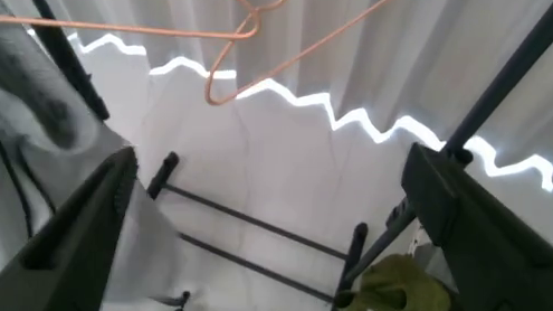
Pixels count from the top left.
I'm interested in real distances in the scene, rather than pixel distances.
Prompt: How far is the point at (228, 92) away from the point at (292, 237)?
Response: 0.65 m

Prompt: How far is the point at (401, 37) away from the point at (315, 97)?
Response: 0.42 m

Prompt: How far is the point at (186, 194) away from the point at (474, 37)?
Response: 1.00 m

